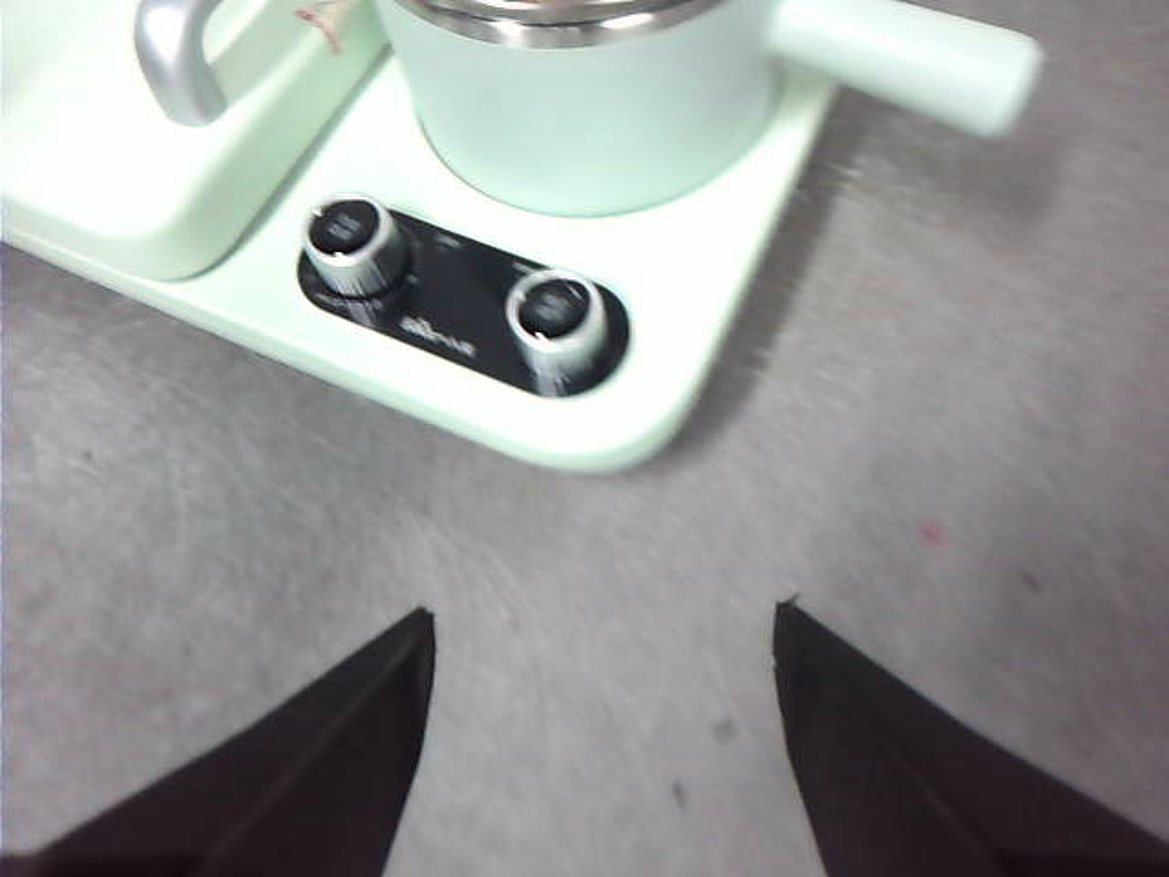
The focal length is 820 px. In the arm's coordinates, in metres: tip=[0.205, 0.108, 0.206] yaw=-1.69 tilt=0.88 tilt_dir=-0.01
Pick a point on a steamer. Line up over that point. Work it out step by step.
Steamer: at (585, 110)
Going straight down, the gripper lands at: (669, 780)
Gap right in the image ≈ -0.014 m
Gap up in the image ≈ 0.190 m
Image right, in the arm's axes = (cos(yaw), sin(yaw)) = (cos(-1.69), sin(-1.69)) = (-0.119, -0.993)
Image up, in the arm's axes = (-sin(yaw), cos(yaw)) = (0.993, -0.119)
Move = gap right × image right + gap up × image up = -0.014 × (-0.119, -0.993) + 0.190 × (0.993, -0.119) = (0.190, -0.009) m
New position = tip + move = (0.205, 0.108) + (0.190, -0.009) = (0.395, 0.099) m
Length of the move = √(0.190² + (-0.009)²) = 0.190 m
Lined up already (within 0.02 m)? 0.190 ≥ 0.02, so no
